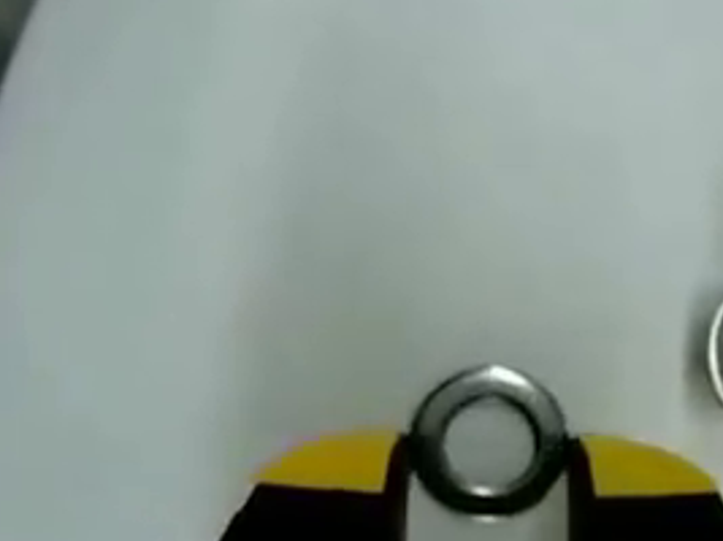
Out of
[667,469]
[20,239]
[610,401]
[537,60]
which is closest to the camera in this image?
[667,469]

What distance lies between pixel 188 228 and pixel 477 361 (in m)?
0.083

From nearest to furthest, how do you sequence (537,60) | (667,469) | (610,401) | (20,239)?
(667,469)
(610,401)
(537,60)
(20,239)

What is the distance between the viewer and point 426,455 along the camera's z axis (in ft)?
0.415

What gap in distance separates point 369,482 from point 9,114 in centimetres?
17.9

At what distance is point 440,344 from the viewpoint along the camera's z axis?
0.133m

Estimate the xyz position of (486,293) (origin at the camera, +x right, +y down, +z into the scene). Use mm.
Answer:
(29, 6, 133)

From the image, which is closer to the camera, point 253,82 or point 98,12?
point 253,82

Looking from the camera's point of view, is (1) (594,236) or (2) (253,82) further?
(2) (253,82)

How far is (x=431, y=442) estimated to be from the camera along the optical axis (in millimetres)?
127

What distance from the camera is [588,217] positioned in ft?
0.431

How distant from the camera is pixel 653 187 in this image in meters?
0.129

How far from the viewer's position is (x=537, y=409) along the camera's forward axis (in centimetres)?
12.4

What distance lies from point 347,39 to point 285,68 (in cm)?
2.0

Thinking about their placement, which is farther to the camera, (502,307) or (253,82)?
(253,82)

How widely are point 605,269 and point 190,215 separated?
10.8 cm

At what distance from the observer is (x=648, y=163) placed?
131 millimetres

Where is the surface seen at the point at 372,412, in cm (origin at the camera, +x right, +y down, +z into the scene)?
(0.2, 3.3, 13.3)

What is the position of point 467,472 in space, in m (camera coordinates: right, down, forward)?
(0.023, 0.047, 0.125)

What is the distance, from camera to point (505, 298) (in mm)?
132

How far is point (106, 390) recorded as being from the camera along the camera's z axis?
0.482 feet

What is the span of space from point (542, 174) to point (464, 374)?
0.053 metres
